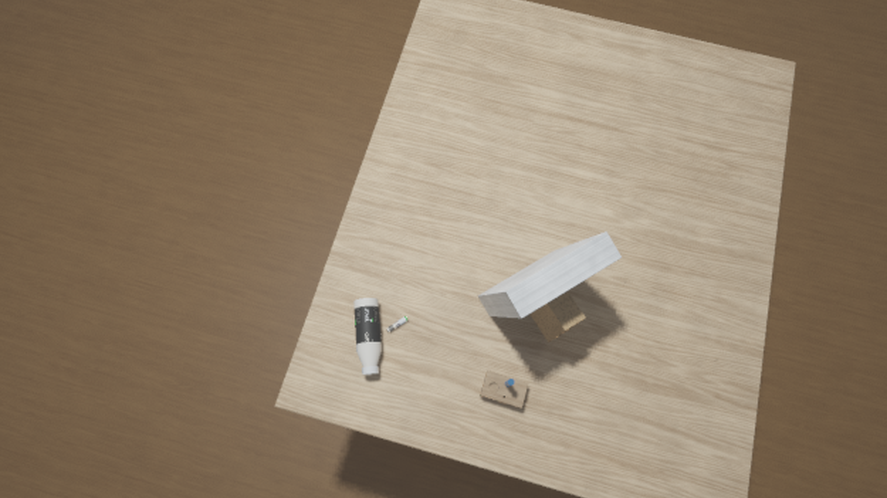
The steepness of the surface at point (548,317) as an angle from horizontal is 89°.
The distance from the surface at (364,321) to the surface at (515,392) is 304 millimeters.
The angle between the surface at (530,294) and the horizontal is 13°.
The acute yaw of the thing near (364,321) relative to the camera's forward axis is 3°.
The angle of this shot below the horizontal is 72°.
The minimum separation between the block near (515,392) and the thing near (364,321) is 189 millimeters.
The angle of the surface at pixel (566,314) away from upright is 89°.
